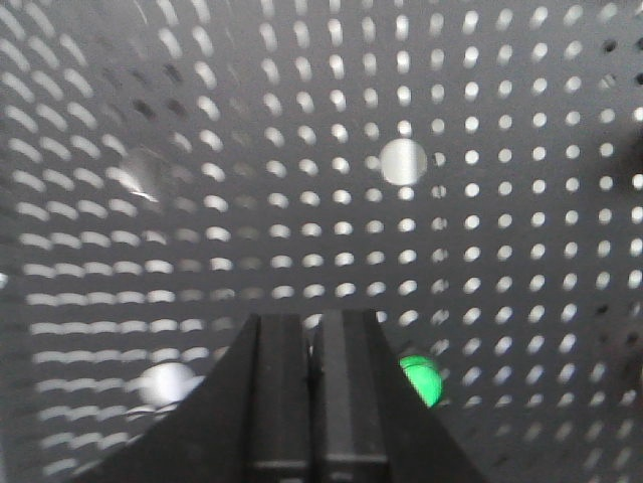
Taking depth into account, point x=206, y=390 and point x=349, y=274 are 17 cm apart.
The nearer to the camera, of point x=346, y=411 and point x=291, y=192, is point x=346, y=411.
Seen from the camera, point x=355, y=347 lies at a depth of 9 cm.
